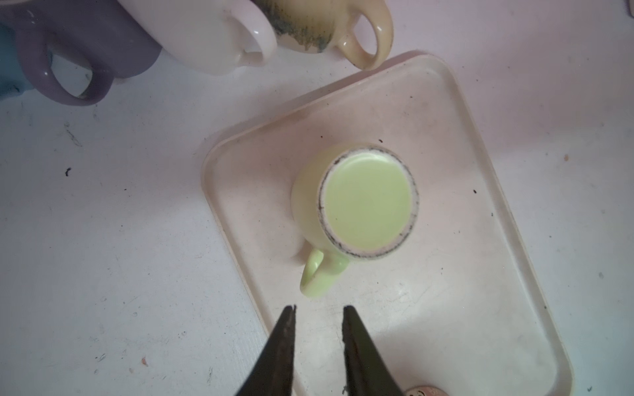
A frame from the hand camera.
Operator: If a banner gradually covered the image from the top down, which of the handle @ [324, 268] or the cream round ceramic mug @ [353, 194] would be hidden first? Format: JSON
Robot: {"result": "the cream round ceramic mug"}
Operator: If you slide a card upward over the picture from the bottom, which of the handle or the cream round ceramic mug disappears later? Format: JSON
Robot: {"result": "the cream round ceramic mug"}
